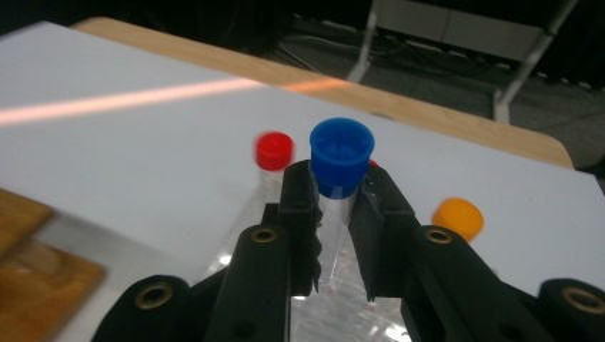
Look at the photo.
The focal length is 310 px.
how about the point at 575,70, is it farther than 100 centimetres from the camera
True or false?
true
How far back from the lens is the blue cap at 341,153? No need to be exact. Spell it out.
seven centimetres
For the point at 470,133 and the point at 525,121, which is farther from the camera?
the point at 525,121
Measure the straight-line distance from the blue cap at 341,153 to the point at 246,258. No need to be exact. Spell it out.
three centimetres
